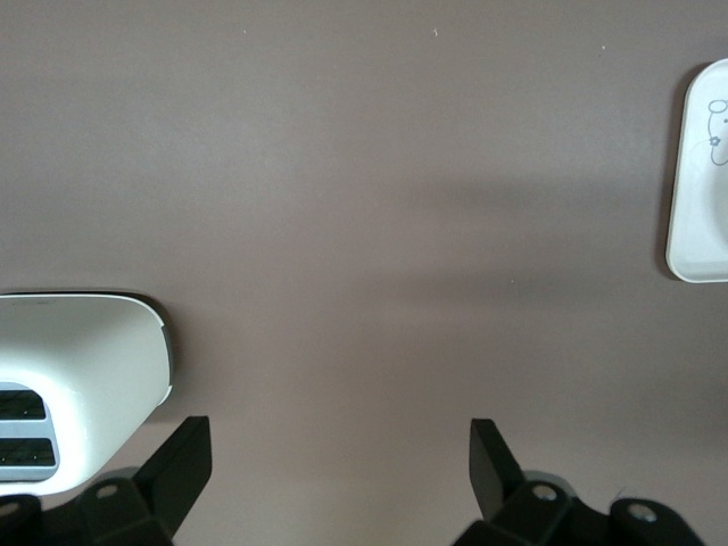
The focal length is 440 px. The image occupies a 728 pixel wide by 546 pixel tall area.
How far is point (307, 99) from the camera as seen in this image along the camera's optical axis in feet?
1.416

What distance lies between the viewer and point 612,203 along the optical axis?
460 mm

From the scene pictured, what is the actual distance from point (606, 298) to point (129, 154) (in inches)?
20.78

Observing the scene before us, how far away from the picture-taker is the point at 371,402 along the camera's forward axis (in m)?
0.510

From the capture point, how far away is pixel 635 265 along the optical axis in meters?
0.476

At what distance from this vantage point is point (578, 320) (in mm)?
490

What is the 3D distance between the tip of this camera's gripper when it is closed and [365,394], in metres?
0.351

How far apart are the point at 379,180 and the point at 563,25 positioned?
22.9cm

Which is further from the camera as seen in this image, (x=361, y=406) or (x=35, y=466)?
(x=361, y=406)

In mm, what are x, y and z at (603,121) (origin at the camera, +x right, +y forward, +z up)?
(237, 440, 158)

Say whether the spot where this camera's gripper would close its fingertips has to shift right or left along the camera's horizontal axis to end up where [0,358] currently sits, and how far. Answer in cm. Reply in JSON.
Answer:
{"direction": "left", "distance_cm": 26.4}

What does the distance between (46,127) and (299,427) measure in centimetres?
41.2

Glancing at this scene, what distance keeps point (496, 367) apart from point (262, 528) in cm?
35.4

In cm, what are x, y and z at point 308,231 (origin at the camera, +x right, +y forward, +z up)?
(-6.2, 46.2, 4.9)

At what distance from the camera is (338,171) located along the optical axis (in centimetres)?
44.8

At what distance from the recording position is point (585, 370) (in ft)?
1.656

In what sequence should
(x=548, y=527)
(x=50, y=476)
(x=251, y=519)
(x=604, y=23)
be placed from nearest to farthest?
(x=548, y=527) → (x=50, y=476) → (x=604, y=23) → (x=251, y=519)

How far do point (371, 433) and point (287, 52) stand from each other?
1.381 feet

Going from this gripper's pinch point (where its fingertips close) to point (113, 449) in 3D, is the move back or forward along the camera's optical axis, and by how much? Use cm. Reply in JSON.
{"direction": "forward", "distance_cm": 22.0}

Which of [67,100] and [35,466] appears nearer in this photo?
[35,466]

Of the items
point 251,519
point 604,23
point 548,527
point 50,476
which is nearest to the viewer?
point 548,527

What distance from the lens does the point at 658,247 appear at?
0.472 meters

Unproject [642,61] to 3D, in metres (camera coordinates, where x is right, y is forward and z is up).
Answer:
(0.269, 0.428, 0.212)

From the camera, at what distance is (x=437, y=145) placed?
1.455ft

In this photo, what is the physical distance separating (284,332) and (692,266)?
1.478ft

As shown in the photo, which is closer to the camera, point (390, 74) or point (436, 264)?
point (390, 74)

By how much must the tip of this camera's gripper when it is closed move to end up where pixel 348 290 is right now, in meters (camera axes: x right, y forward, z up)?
(-0.010, 0.314, 0.049)
